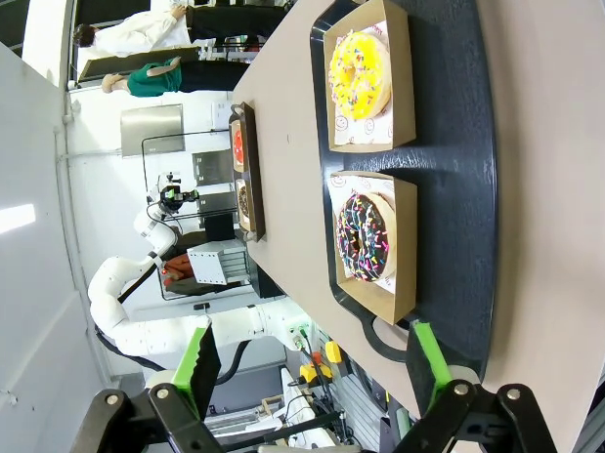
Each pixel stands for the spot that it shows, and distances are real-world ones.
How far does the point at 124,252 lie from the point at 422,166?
166.44 inches

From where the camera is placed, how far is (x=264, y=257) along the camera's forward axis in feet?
3.337

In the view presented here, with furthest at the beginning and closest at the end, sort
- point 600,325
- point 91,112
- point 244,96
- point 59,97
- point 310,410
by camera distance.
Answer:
point 91,112 > point 59,97 > point 310,410 > point 244,96 > point 600,325

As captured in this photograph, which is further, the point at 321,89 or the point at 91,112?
the point at 91,112

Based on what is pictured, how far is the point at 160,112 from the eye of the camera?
385.1 centimetres

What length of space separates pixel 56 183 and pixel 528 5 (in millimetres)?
3991

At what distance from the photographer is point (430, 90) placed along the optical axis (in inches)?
11.02

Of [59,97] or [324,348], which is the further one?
[59,97]

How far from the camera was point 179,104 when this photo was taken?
3.922 metres

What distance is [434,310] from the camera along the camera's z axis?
1.048 ft

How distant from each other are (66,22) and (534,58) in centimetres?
462.9

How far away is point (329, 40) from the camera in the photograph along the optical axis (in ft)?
1.242

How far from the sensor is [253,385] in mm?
4696

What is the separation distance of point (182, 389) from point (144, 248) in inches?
170.16

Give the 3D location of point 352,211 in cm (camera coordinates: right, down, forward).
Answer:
(5.3, -1.6, 37.3)

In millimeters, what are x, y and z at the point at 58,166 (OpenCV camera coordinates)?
(-2629, -664, 3157)

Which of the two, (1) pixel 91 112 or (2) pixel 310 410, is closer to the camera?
(2) pixel 310 410

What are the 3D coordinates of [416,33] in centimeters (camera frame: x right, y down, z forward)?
(10.4, -17.7, 27.9)

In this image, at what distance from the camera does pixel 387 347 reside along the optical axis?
0.360 m

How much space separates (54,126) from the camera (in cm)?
302.1

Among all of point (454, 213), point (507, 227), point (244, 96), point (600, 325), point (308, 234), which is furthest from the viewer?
point (244, 96)

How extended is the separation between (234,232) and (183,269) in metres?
1.874

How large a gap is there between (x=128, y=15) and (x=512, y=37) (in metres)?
4.494
